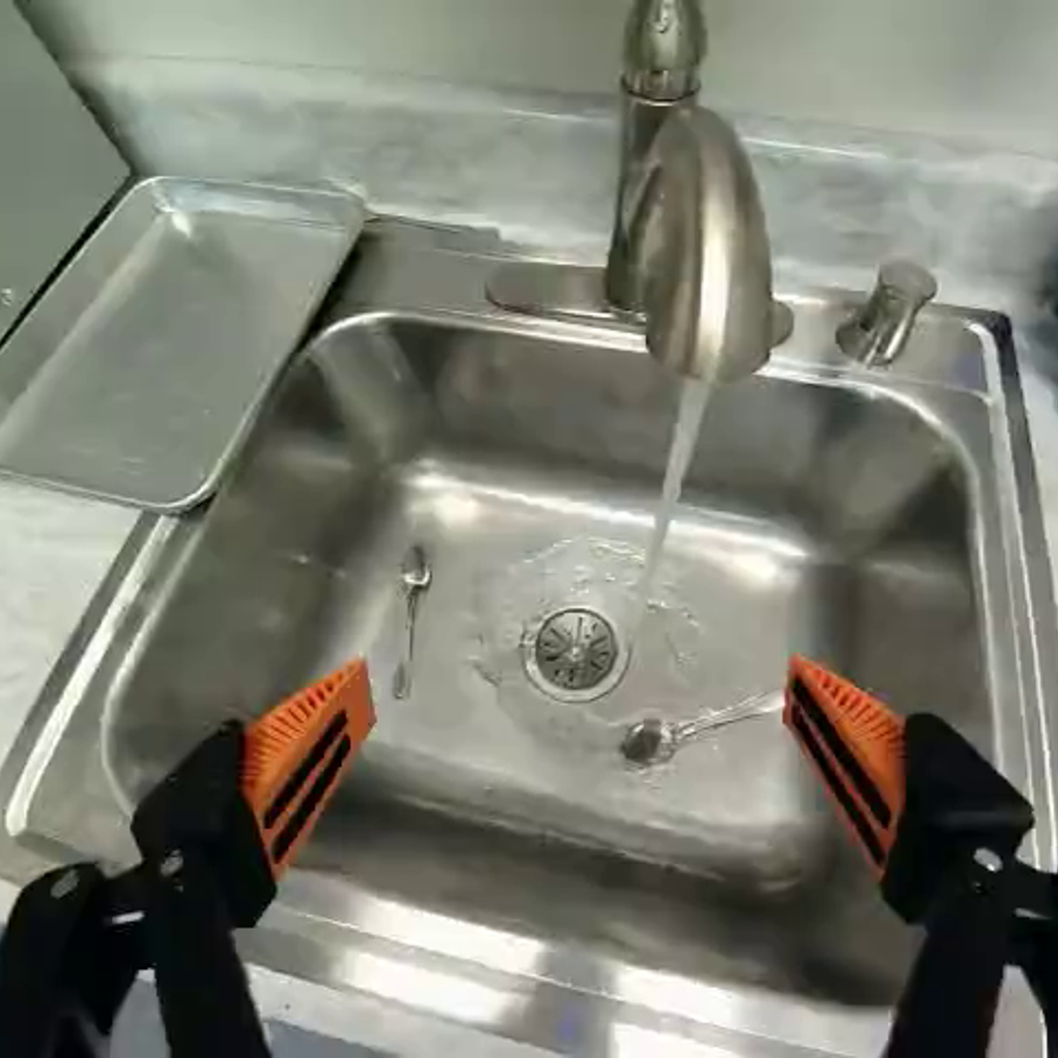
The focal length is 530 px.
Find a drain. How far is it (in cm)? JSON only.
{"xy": [576, 662], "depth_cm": 55.3}
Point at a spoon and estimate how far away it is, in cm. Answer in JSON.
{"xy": [413, 567], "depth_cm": 57.3}
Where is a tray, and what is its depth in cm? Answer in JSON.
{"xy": [128, 384], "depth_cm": 41.9}
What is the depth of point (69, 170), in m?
0.422
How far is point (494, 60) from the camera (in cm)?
39.8
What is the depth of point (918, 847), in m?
0.112
